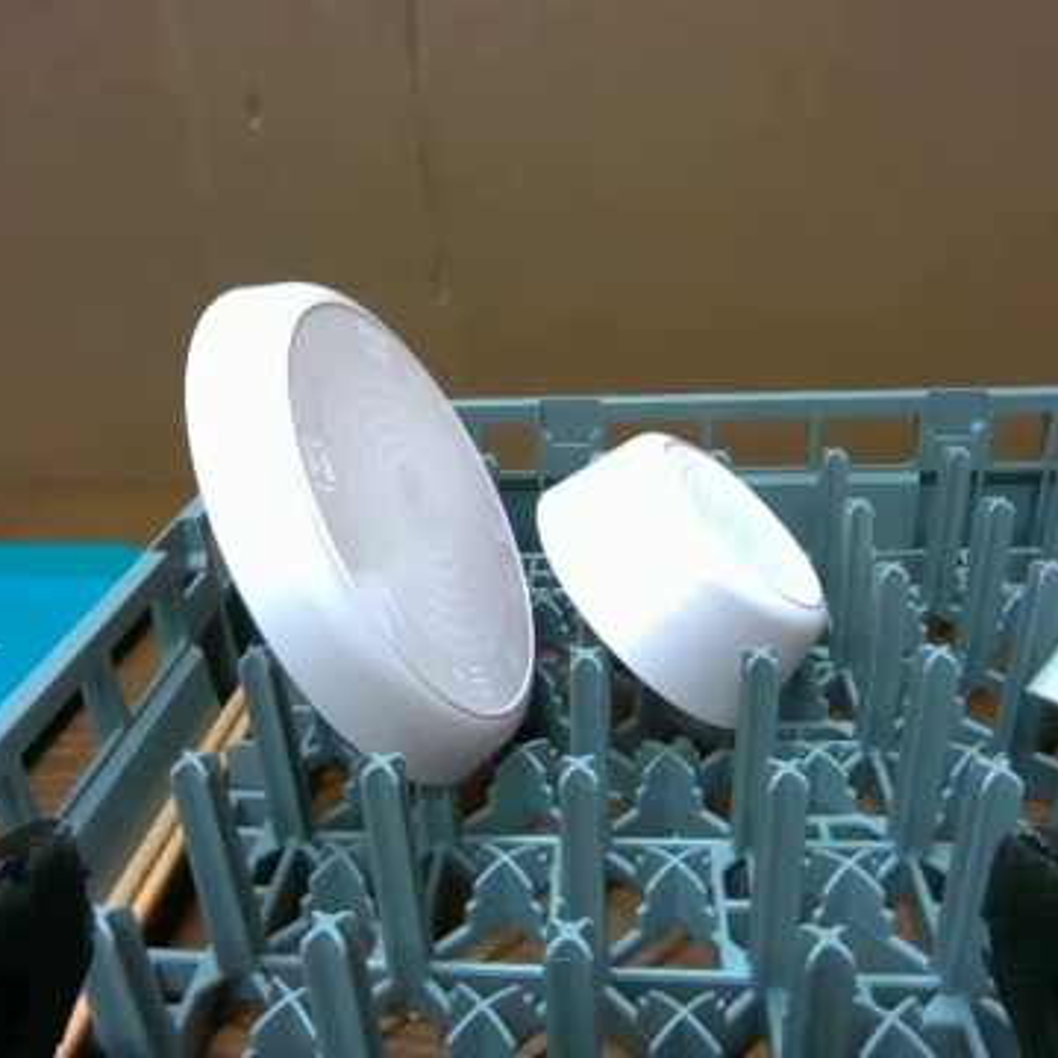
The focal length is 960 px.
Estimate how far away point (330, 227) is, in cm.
58.0
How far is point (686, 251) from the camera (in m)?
0.561
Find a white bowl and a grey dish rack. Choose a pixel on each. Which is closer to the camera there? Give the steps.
White bowl: at (348, 489), depth ≈ 28.6 cm
Grey dish rack: at (792, 847), depth ≈ 24.7 cm
Depths: 24.7 < 28.6
Closer to the camera: grey dish rack
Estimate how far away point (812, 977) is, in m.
0.196
